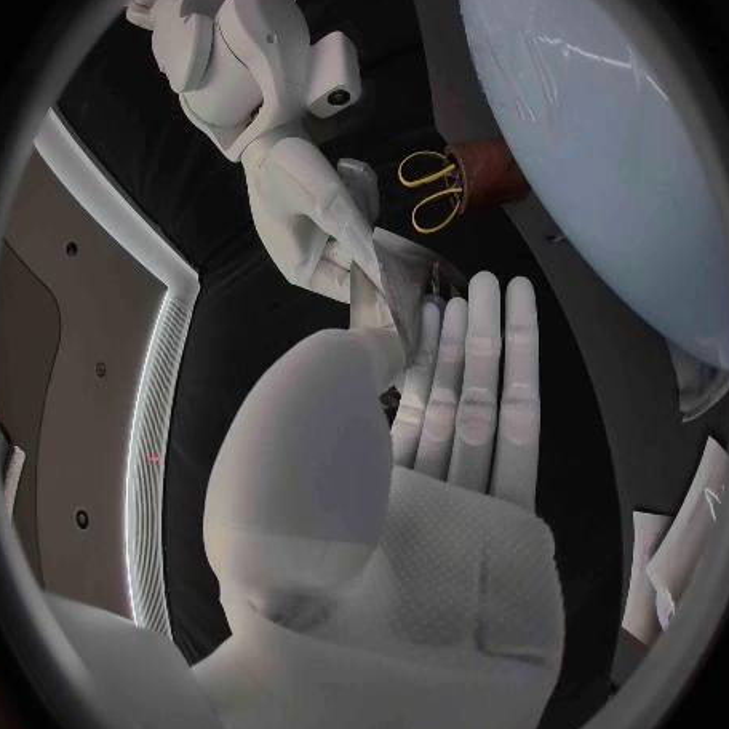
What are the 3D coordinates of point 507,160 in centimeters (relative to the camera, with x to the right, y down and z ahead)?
(19.1, -21.8, 20.3)

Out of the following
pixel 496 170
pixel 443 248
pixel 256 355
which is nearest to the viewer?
pixel 496 170

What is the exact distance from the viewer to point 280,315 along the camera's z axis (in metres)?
0.886

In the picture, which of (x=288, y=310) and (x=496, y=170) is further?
(x=288, y=310)

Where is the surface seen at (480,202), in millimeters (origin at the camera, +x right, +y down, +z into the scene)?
(160, -179, 244)

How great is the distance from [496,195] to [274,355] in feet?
2.695

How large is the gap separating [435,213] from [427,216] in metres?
0.031

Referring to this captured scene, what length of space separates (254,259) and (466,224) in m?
1.103

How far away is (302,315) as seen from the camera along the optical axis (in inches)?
32.75

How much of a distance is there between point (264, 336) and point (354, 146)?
0.842 metres

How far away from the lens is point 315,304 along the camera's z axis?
2.707 feet

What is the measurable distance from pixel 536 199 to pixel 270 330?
933mm

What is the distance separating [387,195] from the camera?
0.809 meters

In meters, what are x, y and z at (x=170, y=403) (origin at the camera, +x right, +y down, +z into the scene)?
(-1.249, 0.203, 1.066)

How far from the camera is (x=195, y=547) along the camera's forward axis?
0.709m

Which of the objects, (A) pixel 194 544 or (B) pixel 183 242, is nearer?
(A) pixel 194 544

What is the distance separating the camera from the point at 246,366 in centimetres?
88.2

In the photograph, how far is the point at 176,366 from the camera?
1139mm

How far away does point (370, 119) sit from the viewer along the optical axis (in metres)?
0.754

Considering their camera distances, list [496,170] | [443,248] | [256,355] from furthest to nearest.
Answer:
[256,355] → [443,248] → [496,170]

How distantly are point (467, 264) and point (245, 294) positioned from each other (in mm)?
1062

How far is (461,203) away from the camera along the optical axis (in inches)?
10.29

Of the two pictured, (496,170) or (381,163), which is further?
(381,163)
